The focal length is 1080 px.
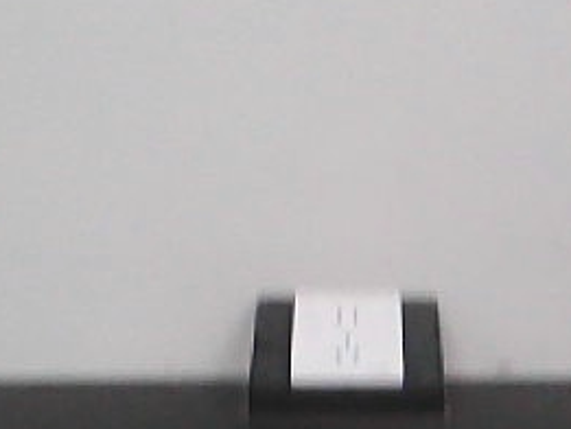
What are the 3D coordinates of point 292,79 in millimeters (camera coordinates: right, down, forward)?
(6, -104, 841)

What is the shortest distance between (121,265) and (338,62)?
236 millimetres

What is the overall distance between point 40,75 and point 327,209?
240 millimetres

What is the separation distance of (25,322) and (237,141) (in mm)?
227

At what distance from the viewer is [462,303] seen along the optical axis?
86.9 cm

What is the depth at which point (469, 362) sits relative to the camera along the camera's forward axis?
879 mm

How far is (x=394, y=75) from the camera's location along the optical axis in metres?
0.836

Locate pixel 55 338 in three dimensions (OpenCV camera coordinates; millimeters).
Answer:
(-184, 100, 894)

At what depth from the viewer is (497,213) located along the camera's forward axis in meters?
0.853

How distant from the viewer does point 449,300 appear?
869mm

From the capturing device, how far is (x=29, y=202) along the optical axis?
872 mm

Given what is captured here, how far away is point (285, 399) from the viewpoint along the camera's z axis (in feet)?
2.624

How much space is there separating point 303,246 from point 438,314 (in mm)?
121

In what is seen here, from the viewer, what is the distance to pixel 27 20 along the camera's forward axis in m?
0.844

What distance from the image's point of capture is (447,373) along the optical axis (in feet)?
2.894

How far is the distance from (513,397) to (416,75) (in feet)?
0.865

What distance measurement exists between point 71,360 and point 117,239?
0.356 feet

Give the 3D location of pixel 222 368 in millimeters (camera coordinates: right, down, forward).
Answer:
(-51, 127, 892)
